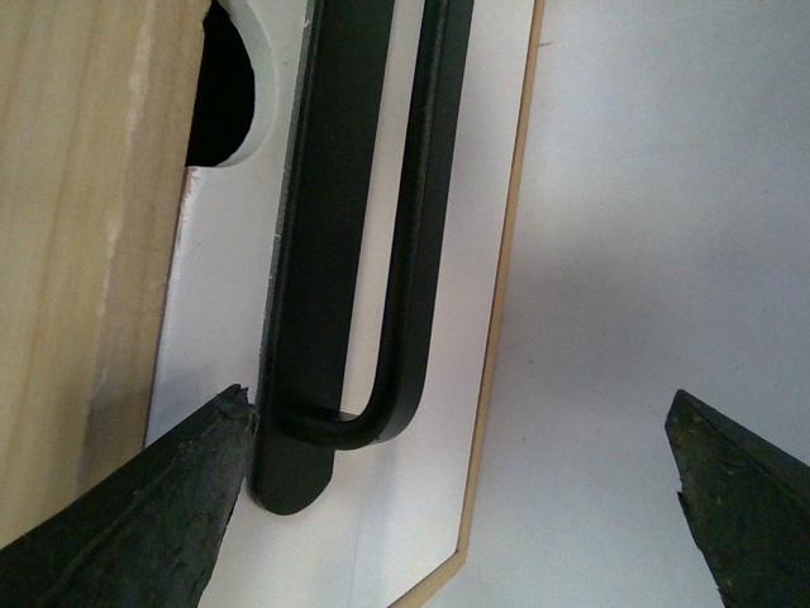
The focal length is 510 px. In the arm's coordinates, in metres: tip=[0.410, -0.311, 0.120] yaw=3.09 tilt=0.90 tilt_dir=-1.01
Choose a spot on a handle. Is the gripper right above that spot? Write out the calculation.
Handle: at (411, 228)
Spot straight below the gripper: (627, 404)
Error right in the image ≈ -0.011 m
Error up in the image ≈ 0.038 m
Image right, in the arm's axes = (cos(yaw), sin(yaw)) = (cos(3.09), sin(3.09)) = (-0.999, 0.052)
Image up, in the arm's axes = (-sin(yaw), cos(yaw)) = (-0.052, -0.999)
Move = error right * image right + error up * image up = -0.011 * (-0.999, 0.052) + 0.038 * (-0.052, -0.999) = (0.009, -0.039) m
Target = tip + move = (0.410, -0.311) + (0.009, -0.039) = (0.419, -0.350) m
Length of the move = sqrt(0.009^2 + (-0.039)^2) = 0.040 m
Lined up (within 0.02 m)? 0.040 >= 0.02, so no
